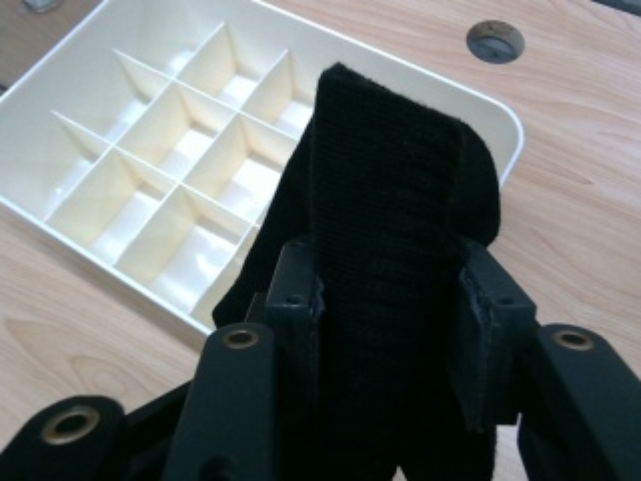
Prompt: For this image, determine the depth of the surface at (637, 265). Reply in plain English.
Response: Maybe 28.4 centimeters.

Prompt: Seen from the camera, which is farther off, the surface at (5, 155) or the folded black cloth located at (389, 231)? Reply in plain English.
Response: The surface at (5, 155) is further away.

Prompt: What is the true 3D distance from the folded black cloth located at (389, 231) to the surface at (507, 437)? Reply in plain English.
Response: 23.4 centimeters or so.

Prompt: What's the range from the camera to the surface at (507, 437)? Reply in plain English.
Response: The camera is 25.2 centimeters from the surface at (507, 437).

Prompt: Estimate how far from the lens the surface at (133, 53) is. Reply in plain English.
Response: It's roughly 34.3 centimeters from the lens.

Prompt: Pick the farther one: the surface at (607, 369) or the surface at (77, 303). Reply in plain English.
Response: The surface at (77, 303) is deeper.

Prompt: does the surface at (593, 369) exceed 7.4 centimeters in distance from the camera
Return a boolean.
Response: false

